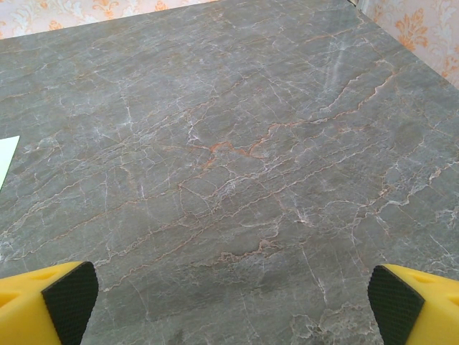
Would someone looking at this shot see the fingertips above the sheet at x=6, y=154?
no

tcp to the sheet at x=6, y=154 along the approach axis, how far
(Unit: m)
around 0.136 m

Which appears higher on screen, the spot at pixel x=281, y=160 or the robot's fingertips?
the spot at pixel x=281, y=160

